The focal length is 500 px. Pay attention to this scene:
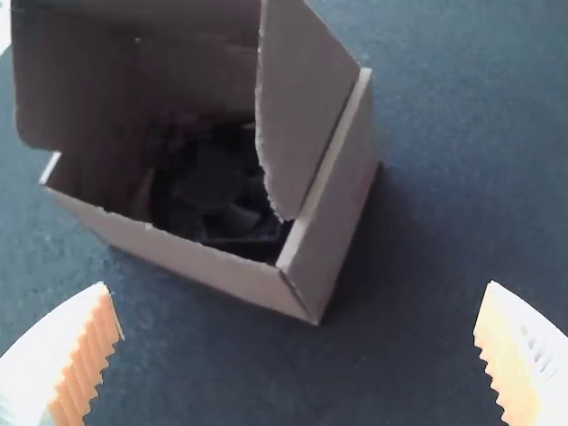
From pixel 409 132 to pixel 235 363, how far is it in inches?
8.17

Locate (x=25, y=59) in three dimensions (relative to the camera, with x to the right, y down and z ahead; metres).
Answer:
(-0.153, -0.092, 0.241)

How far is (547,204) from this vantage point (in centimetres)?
30.6

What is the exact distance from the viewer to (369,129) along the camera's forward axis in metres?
0.30

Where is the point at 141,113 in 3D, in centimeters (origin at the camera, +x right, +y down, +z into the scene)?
(-11.0, -7.7, 36.1)

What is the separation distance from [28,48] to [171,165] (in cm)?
14.6

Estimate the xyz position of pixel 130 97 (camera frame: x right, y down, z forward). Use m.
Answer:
(-0.114, -0.086, 0.344)

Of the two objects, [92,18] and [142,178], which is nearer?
[92,18]

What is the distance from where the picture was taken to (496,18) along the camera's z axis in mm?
410

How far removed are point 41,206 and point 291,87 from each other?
1.019 ft

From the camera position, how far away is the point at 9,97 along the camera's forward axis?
0.50 metres

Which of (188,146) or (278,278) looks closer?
(278,278)

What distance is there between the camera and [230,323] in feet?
1.04

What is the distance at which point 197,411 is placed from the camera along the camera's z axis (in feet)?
0.96

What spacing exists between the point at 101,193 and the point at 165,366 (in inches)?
5.20

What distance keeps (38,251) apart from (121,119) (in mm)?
143

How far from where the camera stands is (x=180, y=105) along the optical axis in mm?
377

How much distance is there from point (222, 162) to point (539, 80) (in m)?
0.28

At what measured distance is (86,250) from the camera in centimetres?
36.8

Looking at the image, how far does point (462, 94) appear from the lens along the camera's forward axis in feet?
1.21
